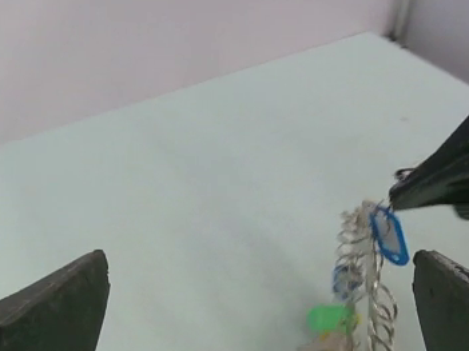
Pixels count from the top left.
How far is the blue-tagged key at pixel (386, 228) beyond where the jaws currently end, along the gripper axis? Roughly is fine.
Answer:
11 cm.
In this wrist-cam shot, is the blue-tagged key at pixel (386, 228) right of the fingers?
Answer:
Yes.
